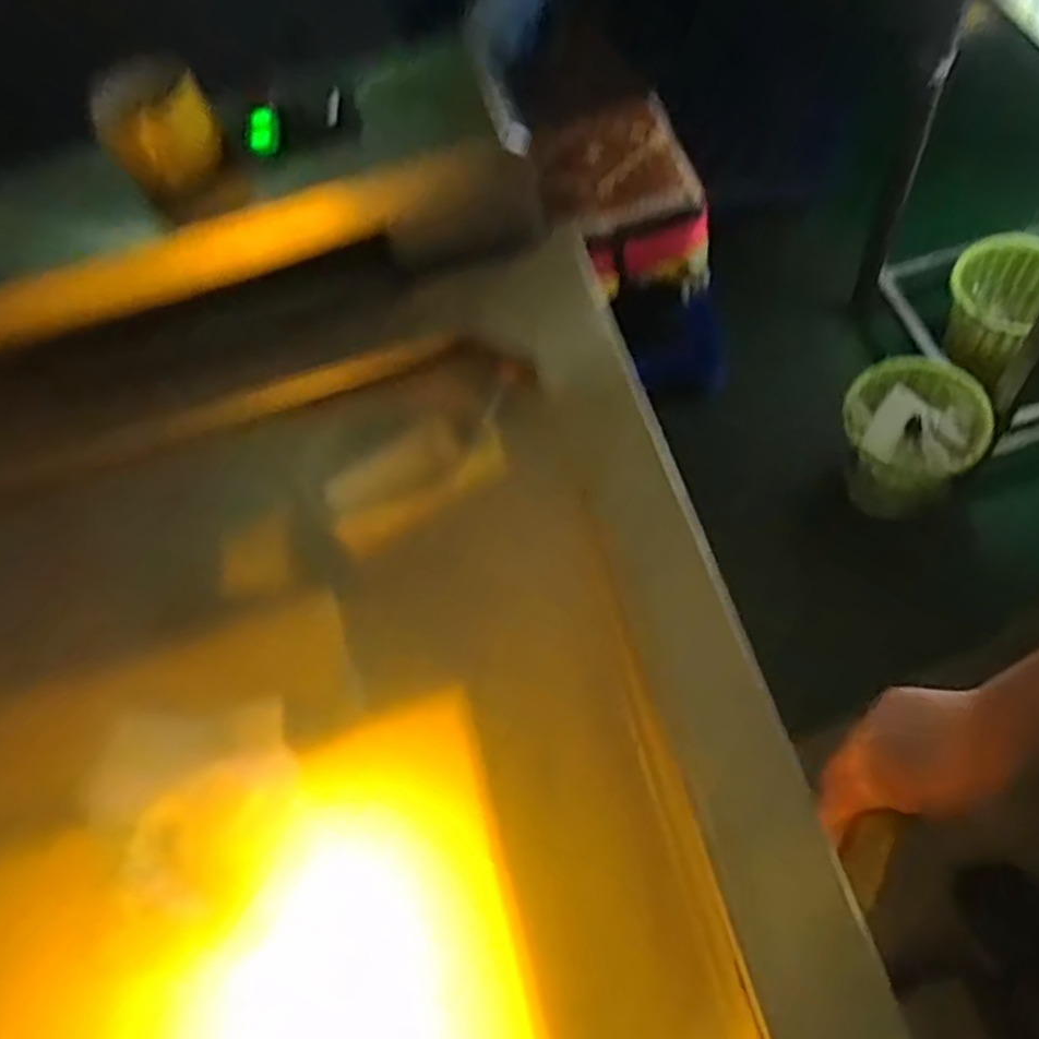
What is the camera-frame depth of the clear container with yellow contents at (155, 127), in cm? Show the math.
Edges: (121, 62), (191, 191)
True span across the line of sight ≈ 11.8 cm
Span in the image = sqrt((191 - 121)^2 + (191 - 62)^2) = 147 px
Focal length ≈ 770 px
Depth = focal length * true span / span in the image = 770 * 11.8 / 147 = 61.8 cm
